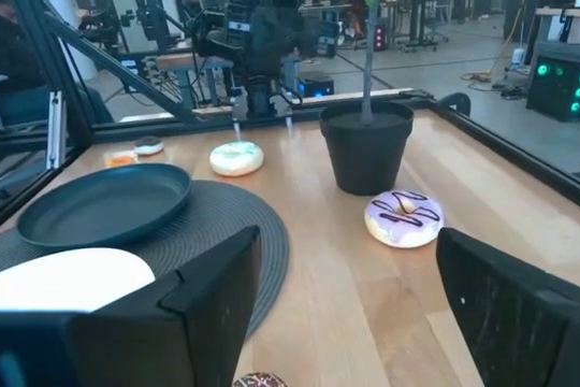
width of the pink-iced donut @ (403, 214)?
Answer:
78 mm.
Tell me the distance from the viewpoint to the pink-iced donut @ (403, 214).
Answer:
365 mm.
